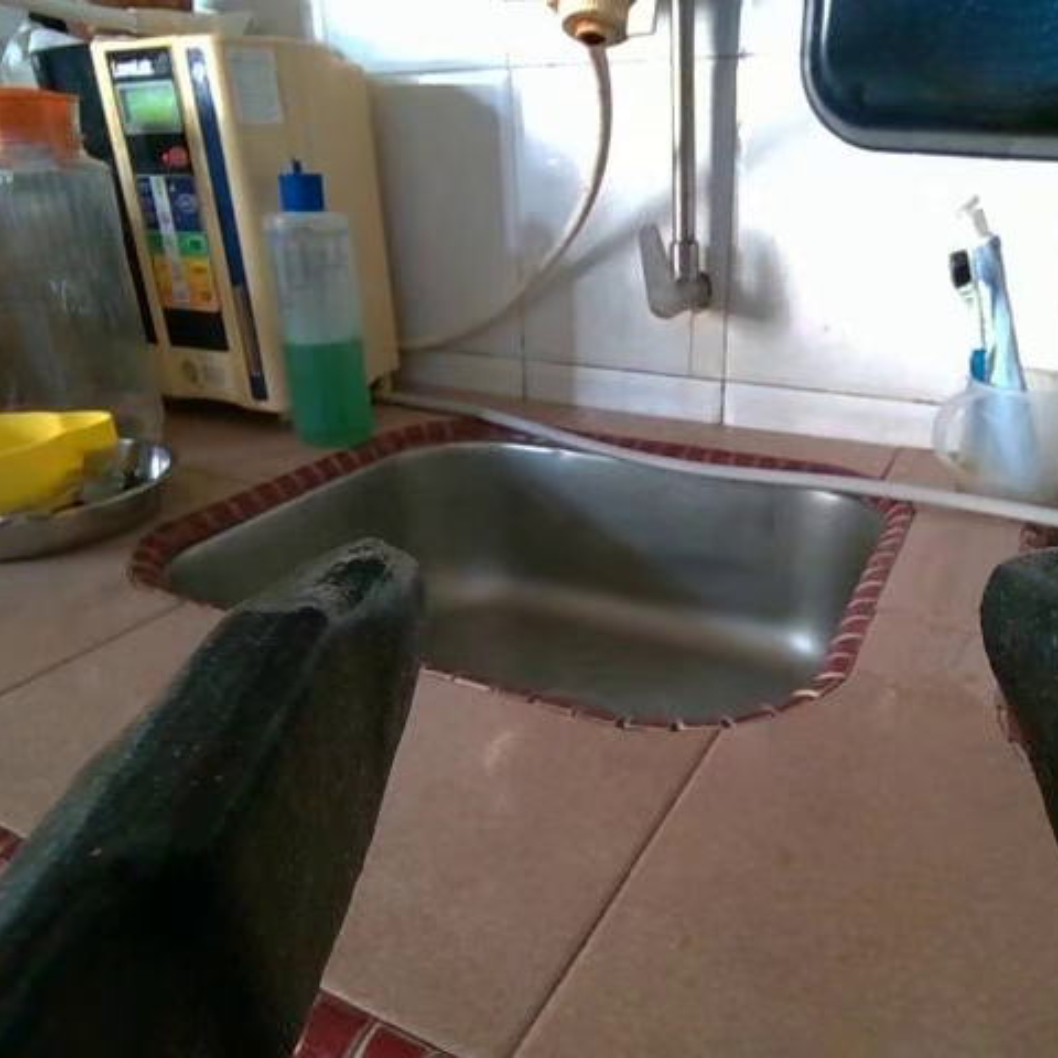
[request] To hold on to the green soap bottle at [309, 236] with a single half-width crop, which side should I cut away, right or left?
[reply] Right.
[request] Suppose the image is mirrored so that its top and bottom trade places. Is the green soap bottle at [309, 236] then on the left or right side?
[reply] Left.
